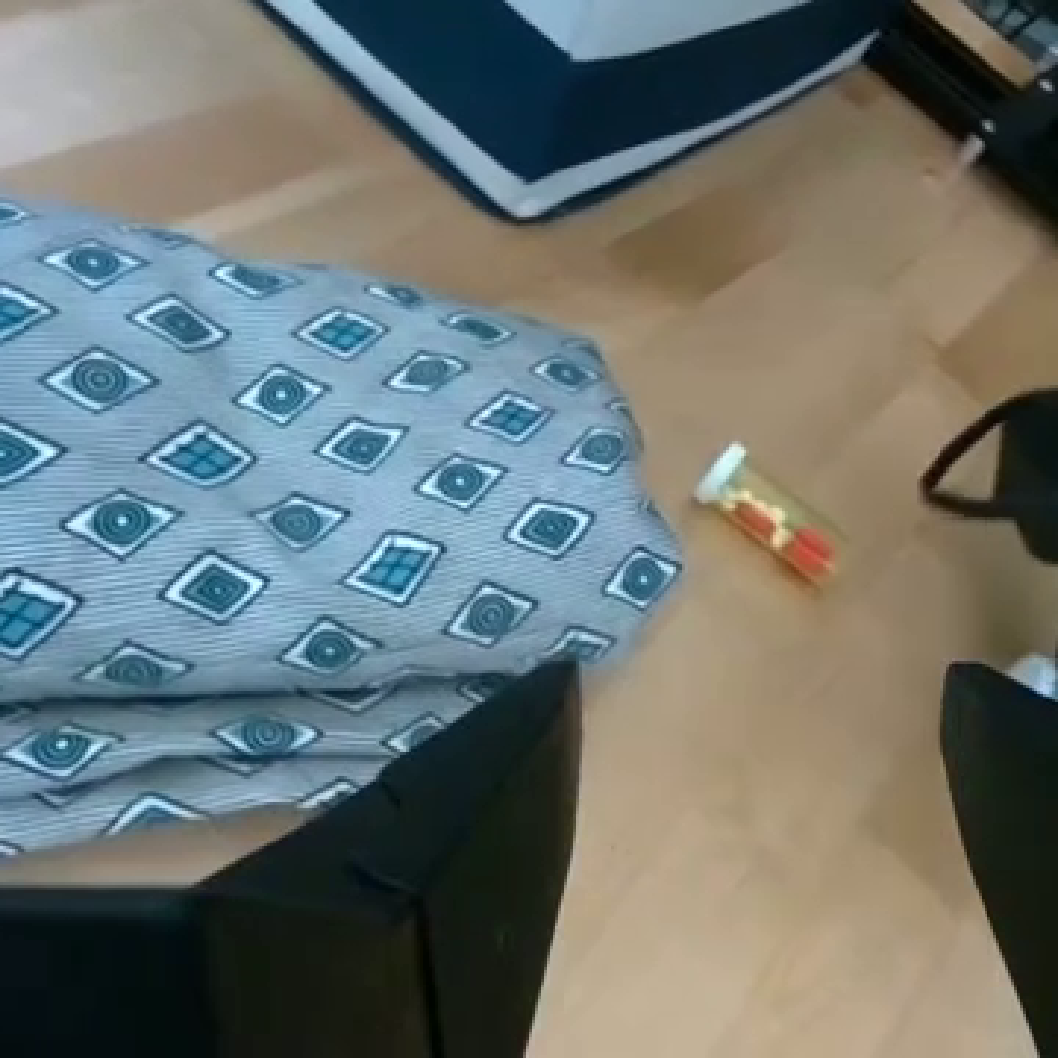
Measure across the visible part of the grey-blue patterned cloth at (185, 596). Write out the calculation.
True size ≈ 15.8 cm
Edge pixels: (133, 827), (261, 266)
Size in the image = sqrt((261 - 133)^2 + (827 - 266)^2) = 575 px
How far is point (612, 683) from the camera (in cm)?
31.9
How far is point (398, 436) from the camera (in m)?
0.27
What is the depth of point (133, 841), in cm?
23.9
